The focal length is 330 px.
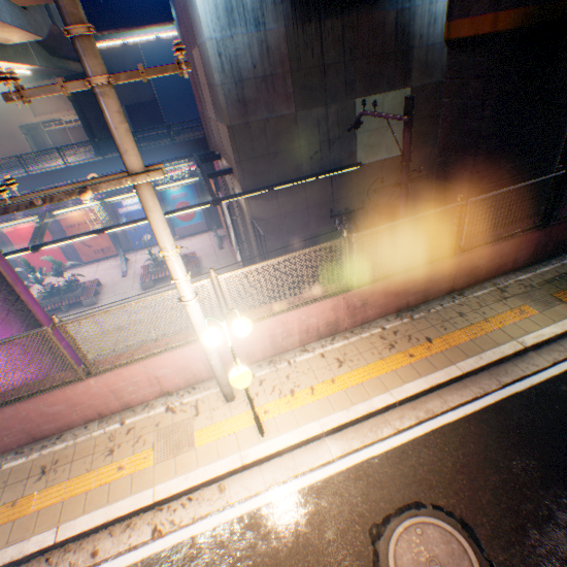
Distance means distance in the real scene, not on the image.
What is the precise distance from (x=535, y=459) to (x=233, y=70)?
15596mm

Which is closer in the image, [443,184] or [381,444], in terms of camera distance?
[381,444]

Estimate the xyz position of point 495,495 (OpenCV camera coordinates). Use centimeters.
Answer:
(291, 291, 428)

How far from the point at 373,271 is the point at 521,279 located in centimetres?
400

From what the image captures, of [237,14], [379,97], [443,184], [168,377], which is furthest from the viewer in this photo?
[379,97]

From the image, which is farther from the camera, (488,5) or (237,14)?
(237,14)

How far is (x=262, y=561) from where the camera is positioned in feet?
13.5

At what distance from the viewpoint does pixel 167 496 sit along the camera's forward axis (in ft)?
15.9

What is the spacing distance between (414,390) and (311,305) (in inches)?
95.3

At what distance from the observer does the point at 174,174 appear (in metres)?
26.2

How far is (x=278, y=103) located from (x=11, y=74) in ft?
43.2

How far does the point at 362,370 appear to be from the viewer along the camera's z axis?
619cm

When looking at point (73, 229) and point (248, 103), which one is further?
point (73, 229)

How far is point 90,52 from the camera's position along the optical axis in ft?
10.7

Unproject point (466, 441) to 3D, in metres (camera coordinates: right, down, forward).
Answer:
(2.87, 2.48, 4.95)

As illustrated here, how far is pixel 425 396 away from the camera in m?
5.71

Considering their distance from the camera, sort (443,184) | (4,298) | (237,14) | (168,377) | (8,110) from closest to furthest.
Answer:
(168,377)
(4,298)
(443,184)
(237,14)
(8,110)

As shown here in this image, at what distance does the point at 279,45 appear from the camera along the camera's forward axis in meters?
14.0

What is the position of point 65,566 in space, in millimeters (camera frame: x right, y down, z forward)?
(-3014, 3928, 4473)

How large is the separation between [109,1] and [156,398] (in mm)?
24178

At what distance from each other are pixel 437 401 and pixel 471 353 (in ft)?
4.14

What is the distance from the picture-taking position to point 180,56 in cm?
357

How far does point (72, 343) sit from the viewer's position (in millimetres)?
5312
